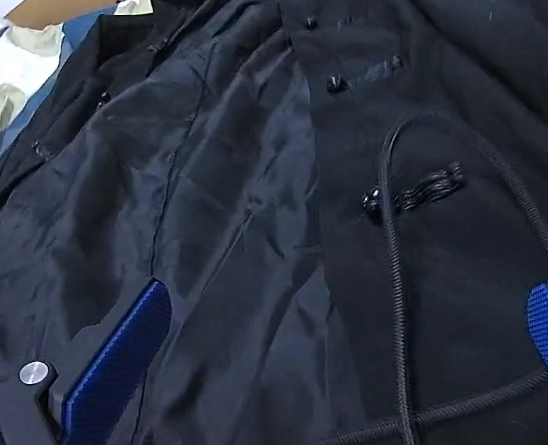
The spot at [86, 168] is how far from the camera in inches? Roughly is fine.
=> about 10 inches
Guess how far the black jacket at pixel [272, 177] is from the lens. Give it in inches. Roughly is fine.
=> about 9 inches
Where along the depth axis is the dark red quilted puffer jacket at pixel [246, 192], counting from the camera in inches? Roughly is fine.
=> not in view
